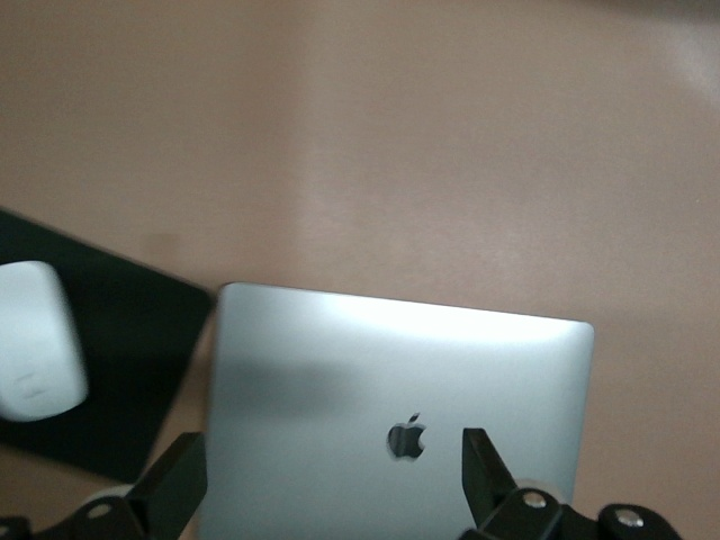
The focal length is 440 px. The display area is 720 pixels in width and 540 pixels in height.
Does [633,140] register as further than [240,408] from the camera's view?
Yes

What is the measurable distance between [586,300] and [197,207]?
1.074 ft

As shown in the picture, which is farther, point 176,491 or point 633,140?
point 633,140

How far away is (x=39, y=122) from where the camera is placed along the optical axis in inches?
12.29

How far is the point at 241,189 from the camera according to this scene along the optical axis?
1.089 feet

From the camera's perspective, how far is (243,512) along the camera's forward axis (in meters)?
0.334

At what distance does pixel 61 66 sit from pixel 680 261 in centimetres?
52.2

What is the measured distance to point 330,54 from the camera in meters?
0.337

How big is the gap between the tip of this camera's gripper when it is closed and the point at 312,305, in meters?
0.179

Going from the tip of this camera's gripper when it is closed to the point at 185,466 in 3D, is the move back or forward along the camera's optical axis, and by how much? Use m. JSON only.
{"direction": "back", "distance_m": 0.031}

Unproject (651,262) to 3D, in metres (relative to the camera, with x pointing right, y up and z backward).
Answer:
(0.252, 0.011, -0.378)

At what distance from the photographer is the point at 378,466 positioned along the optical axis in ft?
1.136

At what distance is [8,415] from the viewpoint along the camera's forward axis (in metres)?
0.301

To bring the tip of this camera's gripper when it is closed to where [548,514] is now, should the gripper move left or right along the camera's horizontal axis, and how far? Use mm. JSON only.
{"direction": "right", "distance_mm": 52}

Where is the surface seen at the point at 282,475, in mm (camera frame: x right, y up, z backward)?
(-63, -156, -337)

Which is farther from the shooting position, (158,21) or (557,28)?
(557,28)

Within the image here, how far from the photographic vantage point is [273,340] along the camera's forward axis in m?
0.333

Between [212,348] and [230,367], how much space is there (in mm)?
21

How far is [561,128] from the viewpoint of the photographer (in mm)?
363

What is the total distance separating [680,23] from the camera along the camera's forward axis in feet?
1.230

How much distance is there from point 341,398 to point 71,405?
0.194 meters

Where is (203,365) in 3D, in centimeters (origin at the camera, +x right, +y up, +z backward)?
(-12.3, -6.9, -33.3)

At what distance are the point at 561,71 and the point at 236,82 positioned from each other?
265 mm

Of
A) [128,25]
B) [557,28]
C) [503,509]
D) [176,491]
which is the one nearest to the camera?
[503,509]

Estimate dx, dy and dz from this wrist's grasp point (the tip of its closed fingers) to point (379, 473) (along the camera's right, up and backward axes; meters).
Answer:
(0.023, -0.096, -0.182)

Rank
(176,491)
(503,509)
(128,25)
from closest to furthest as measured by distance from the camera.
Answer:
(503,509) → (176,491) → (128,25)

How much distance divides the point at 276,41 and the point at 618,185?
30.6 centimetres
